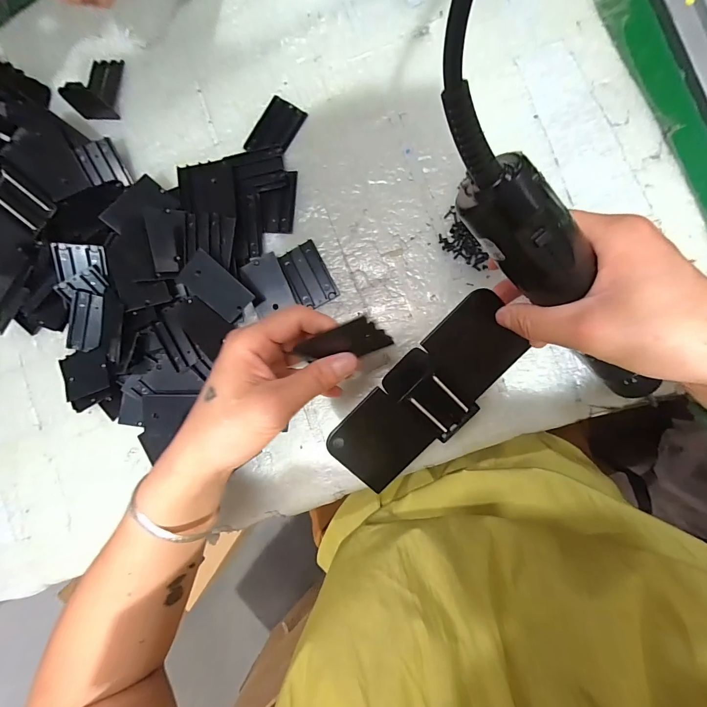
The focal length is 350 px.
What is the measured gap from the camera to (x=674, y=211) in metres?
0.260

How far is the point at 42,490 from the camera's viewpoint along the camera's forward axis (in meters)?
0.344

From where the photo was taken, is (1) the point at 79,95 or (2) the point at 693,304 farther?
(1) the point at 79,95

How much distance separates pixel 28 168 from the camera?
1.015 feet

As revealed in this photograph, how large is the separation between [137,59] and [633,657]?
553 mm

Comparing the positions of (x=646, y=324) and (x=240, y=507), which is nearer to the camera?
(x=646, y=324)

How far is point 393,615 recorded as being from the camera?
18.7cm

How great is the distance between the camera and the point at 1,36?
1.172 feet

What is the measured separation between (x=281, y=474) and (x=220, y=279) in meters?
0.174

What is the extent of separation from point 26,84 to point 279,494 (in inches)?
18.27

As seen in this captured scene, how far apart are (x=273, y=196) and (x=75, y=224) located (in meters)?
0.176

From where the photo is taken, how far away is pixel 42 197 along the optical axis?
314 mm

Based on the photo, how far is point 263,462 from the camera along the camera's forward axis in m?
0.306

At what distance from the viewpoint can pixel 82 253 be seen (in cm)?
29.1

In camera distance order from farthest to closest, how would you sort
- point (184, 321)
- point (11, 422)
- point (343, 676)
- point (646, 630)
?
1. point (11, 422)
2. point (184, 321)
3. point (343, 676)
4. point (646, 630)

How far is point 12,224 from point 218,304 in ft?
0.684

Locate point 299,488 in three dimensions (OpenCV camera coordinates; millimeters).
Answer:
(-47, 119, 304)

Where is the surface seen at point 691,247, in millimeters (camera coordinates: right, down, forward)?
(251, -79, 258)

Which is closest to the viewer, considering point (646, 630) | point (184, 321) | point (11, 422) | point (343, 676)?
point (646, 630)

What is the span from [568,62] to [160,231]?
13.93 inches

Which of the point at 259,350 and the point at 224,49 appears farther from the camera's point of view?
the point at 224,49

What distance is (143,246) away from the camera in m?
0.287

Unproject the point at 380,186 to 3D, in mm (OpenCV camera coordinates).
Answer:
(23, -143, 296)
